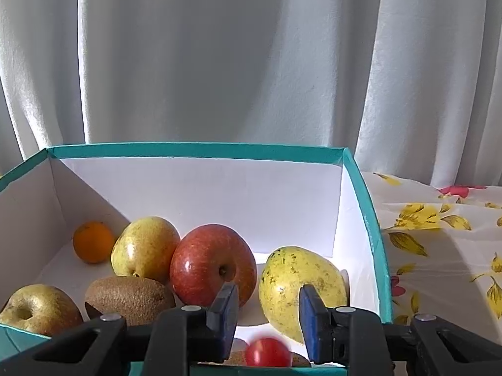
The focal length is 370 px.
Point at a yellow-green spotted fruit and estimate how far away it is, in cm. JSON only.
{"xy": [290, 268], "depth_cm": 24.1}
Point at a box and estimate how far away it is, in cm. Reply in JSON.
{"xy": [279, 195], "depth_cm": 31.3}
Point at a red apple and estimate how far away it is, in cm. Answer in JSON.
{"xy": [211, 257], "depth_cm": 25.6}
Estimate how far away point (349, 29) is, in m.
0.381
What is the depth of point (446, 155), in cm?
45.1
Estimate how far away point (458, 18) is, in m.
0.349
